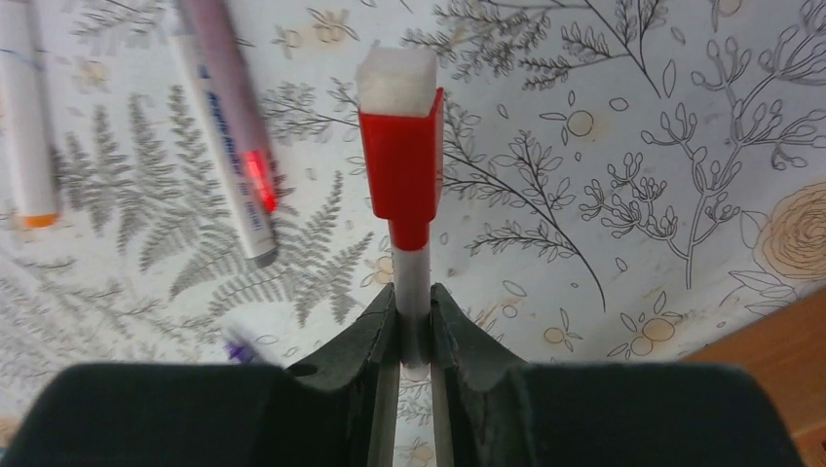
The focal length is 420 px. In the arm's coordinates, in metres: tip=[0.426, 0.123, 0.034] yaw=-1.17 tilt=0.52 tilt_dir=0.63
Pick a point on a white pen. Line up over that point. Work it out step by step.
White pen: at (413, 272)
Where the gripper would land: (414, 289)
Offset right in the picture ≈ 0.006 m
Offset up in the picture ≈ 0.026 m
Picture right, in the arm's axes = (cos(yaw), sin(yaw)) = (cos(-1.17), sin(-1.17)) = (0.390, -0.921)
Picture up, in the arm's axes = (-sin(yaw), cos(yaw)) = (0.921, 0.390)
Move = offset right × picture right + offset up × picture up = 0.006 × (0.390, -0.921) + 0.026 × (0.921, 0.390) = (0.026, 0.005) m
New position = tip + move = (0.426, 0.123) + (0.026, 0.005) = (0.452, 0.128) m
Distance to move = √(0.026² + 0.005²) = 0.026 m
Already lined up (within 0.02 m)? 0.026 ≥ 0.02, so no
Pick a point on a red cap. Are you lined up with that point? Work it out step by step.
Red cap: at (402, 157)
Where the gripper would land: (414, 289)
Offset right in the picture ≈ 0.007 m, ignoring height (the point only appears left of the landing spot because of the viewpoint)
Offset up in the picture ≈ 0.057 m
Picture right, in the arm's axes = (cos(yaw), sin(yaw)) = (cos(-1.17), sin(-1.17)) = (0.390, -0.921)
Picture up, in the arm's axes = (-sin(yaw), cos(yaw)) = (0.921, 0.390)
Move = offset right × picture right + offset up × picture up = 0.007 × (0.390, -0.921) + 0.057 × (0.921, 0.390) = (0.055, 0.016) m
New position = tip + move = (0.426, 0.123) + (0.055, 0.016) = (0.481, 0.139) m
Distance to move = √(0.055² + 0.016²) = 0.057 m
Lined up (within 0.02 m)? 0.057 ≥ 0.02, so no
